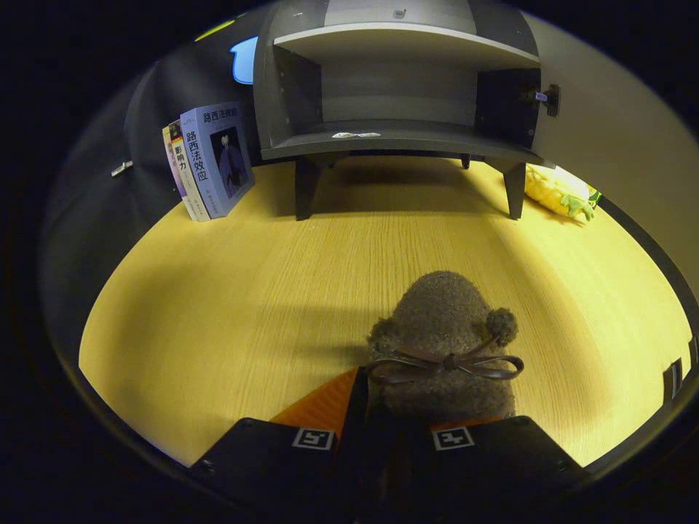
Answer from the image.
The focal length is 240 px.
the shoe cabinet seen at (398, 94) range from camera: 380 mm.
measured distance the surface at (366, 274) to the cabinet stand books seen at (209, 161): 339 mm.
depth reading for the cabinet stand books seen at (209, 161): 313 mm.
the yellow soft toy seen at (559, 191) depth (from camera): 271 mm.
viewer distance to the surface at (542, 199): 307 mm.
